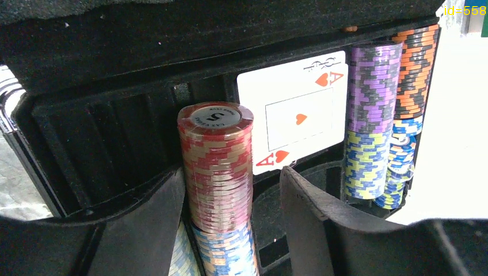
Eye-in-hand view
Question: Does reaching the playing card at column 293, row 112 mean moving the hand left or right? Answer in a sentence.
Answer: Relative to the gripper, the playing card at column 293, row 112 is on the right.

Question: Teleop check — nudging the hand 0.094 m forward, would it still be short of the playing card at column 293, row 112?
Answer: no

